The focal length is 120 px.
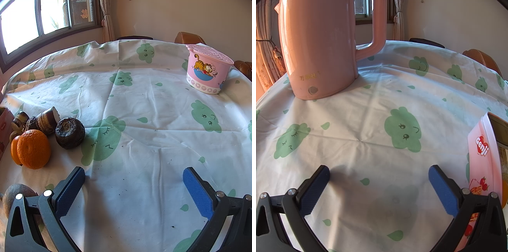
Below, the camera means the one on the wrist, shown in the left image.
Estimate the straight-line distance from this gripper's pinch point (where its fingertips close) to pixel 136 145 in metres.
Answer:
0.024

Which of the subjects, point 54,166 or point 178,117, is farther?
point 178,117

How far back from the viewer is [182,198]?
87 millimetres

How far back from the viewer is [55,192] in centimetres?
6.2

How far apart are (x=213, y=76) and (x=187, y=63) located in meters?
0.111

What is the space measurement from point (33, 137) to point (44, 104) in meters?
0.129

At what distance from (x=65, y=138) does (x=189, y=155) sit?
13.7 cm

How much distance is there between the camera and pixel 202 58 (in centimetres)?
15.1

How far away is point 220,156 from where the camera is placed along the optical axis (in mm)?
109

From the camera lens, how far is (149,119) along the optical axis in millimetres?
151

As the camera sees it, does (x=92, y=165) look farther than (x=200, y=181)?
Yes

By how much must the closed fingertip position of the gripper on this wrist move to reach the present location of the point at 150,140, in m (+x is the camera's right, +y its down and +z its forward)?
(0.018, -0.028, 0.005)

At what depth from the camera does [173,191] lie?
9.3 centimetres

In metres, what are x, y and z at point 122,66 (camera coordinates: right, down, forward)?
(-0.009, -0.142, 0.263)

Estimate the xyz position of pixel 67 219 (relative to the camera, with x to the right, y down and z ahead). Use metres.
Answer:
(-0.058, 0.087, 0.078)

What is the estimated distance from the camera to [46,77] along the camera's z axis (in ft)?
0.948

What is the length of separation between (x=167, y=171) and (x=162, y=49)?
28.3cm

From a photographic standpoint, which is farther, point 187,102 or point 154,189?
point 187,102

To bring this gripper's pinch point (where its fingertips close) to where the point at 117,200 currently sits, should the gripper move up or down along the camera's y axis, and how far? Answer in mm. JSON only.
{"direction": "down", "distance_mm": 23}

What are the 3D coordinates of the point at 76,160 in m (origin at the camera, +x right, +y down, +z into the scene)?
(-0.055, 0.038, 0.120)

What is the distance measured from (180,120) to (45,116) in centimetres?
18.0

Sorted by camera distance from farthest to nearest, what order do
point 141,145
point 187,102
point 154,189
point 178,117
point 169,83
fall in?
point 169,83, point 187,102, point 178,117, point 141,145, point 154,189

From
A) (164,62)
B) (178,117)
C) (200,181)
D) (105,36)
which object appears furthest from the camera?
(105,36)

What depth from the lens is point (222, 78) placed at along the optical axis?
0.159 meters

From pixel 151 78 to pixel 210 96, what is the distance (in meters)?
0.124

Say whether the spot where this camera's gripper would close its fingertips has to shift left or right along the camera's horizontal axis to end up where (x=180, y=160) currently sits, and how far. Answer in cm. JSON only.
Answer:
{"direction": "right", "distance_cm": 4.9}

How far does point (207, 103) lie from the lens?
0.563ft
